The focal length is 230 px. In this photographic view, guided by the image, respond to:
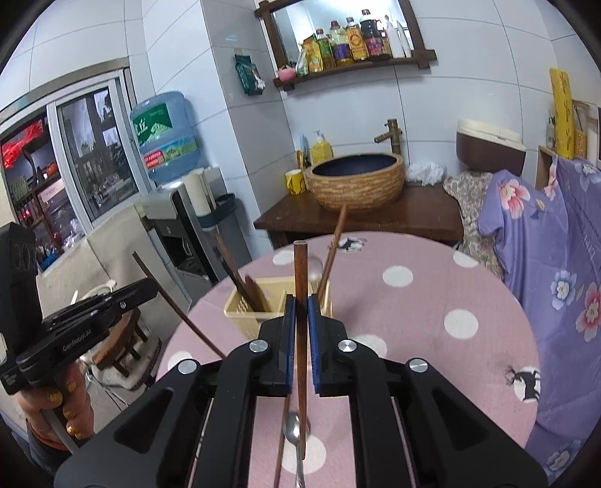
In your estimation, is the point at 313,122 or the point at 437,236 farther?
the point at 313,122

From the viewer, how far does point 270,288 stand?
342 millimetres

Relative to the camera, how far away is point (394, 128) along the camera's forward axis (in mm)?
807

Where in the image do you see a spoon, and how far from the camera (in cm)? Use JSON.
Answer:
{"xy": [293, 432], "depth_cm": 24.5}

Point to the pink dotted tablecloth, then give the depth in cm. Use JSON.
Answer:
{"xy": [432, 338], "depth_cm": 32.7}

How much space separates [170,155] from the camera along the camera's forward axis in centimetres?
76.7

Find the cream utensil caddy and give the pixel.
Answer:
[278,308]

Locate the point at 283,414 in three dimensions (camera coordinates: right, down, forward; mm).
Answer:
(-26, 262, 281)

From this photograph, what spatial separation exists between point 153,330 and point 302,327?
1.247 meters

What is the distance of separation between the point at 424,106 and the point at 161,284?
152.4cm

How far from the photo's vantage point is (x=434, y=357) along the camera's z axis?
0.296 metres

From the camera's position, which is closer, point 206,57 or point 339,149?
point 206,57

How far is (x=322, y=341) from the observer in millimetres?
79

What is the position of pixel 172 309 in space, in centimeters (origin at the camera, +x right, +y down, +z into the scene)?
(-71.2, 36.9, 109.9)

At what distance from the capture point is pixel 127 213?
868mm

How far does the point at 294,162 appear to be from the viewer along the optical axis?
1176mm

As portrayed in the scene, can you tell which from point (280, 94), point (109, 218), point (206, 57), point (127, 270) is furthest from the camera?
point (280, 94)

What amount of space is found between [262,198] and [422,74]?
90.4cm

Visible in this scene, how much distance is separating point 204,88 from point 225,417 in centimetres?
104.4

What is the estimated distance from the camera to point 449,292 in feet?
1.301
